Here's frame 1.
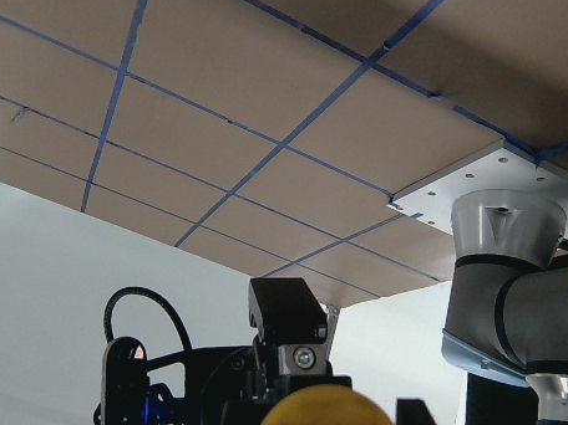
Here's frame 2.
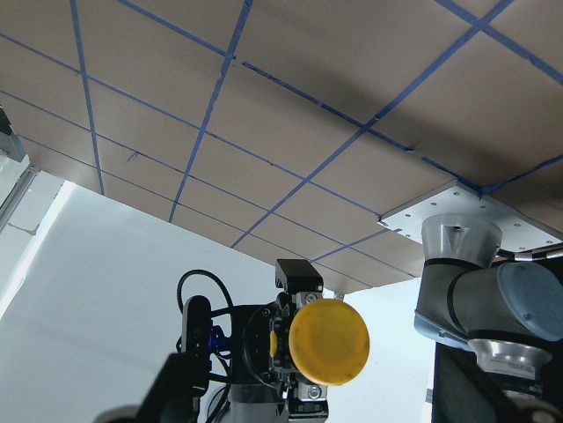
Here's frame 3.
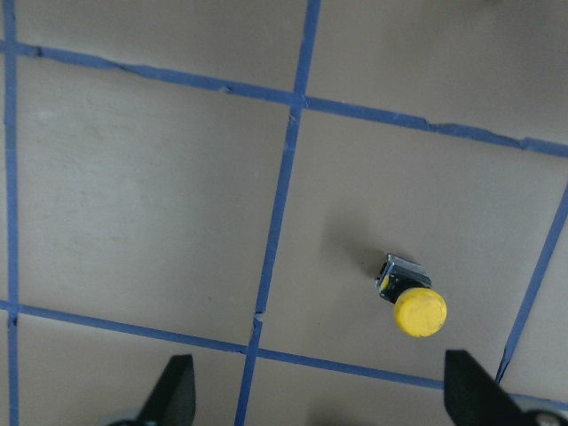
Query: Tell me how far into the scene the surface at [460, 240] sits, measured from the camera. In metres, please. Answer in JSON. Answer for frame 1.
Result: {"estimate_m": 0.788}
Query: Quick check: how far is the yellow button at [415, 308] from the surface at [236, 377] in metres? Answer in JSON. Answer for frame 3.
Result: {"estimate_m": 0.208}
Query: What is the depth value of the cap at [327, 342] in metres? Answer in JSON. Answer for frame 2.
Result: {"estimate_m": 0.228}
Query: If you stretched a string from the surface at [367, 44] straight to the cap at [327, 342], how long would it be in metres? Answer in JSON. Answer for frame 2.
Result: {"estimate_m": 0.406}
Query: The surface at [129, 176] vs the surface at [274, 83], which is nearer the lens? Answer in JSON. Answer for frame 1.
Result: {"estimate": "surface at [274, 83]"}
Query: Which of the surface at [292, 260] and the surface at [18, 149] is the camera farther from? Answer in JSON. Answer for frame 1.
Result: {"estimate": "surface at [292, 260]"}
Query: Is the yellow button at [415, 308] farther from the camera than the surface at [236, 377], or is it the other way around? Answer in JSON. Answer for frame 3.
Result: {"estimate": "surface at [236, 377]"}
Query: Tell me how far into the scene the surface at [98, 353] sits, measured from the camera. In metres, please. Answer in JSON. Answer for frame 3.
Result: {"estimate_m": 0.422}
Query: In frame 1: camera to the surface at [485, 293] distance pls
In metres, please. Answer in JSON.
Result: {"estimate_m": 0.705}
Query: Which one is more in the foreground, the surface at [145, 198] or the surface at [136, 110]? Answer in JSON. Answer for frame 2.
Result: {"estimate": "surface at [136, 110]"}
